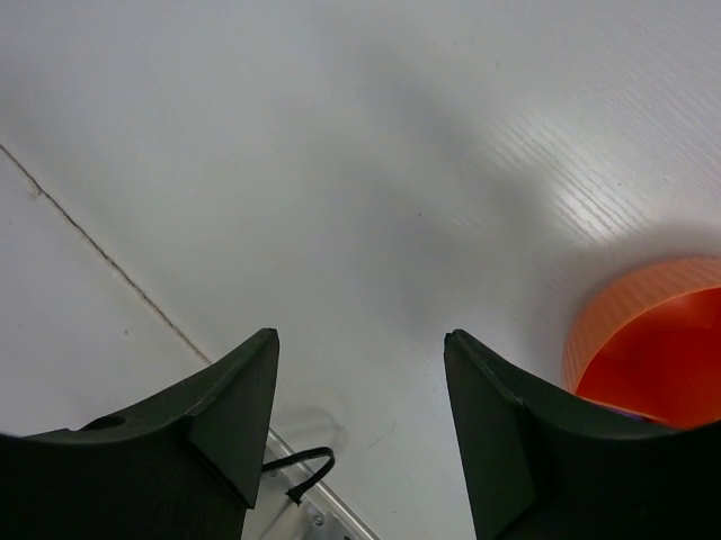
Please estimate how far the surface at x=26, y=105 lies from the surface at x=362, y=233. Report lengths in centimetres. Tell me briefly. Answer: The straight-line distance between the surface at x=26, y=105 and the surface at x=362, y=233 is 36.2 cm.
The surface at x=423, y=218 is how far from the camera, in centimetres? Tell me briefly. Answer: The estimated depth of the surface at x=423, y=218 from the camera is 31.8 cm.
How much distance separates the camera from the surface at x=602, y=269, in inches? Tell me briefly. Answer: The surface at x=602, y=269 appears at a camera distance of 11.2 in.
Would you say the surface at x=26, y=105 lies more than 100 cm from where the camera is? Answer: no
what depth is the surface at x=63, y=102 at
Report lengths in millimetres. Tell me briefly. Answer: The z-distance from the camera to the surface at x=63, y=102 is 407 mm.
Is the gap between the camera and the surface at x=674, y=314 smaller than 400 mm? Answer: yes
